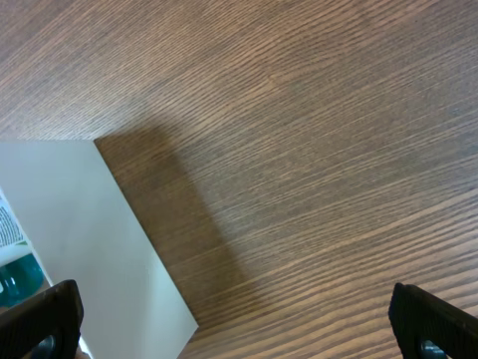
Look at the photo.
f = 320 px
In this image, the depth of the bottle at <4, 285> is roughly 271mm.
The off-center distance of the bottle at <4, 285> from the gripper centerline is 204mm to the left.
